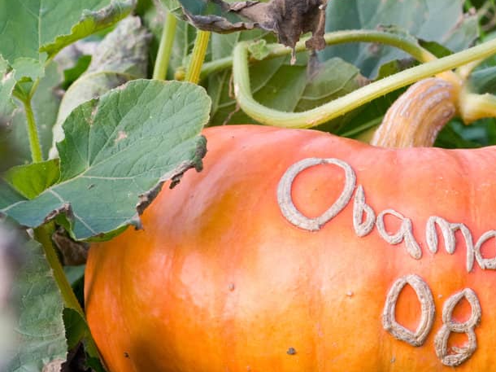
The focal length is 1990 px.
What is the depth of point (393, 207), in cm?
112.3
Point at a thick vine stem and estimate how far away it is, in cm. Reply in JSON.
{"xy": [411, 73], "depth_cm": 114.6}
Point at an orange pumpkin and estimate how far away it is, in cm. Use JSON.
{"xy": [377, 279], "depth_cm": 110.4}
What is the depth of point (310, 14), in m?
1.123
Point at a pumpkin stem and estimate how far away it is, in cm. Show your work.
Pixel: (419, 114)
Endpoints: (377, 146), (458, 83)
Span in the image = √((458 - 377)² + (146 - 83)²) = 103 px
Real span ≈ 6.2 cm
Distance = focal length × real span / span in the image = 1990 × 6.2 / 103 = 119.8 cm
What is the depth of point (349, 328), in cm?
110.0
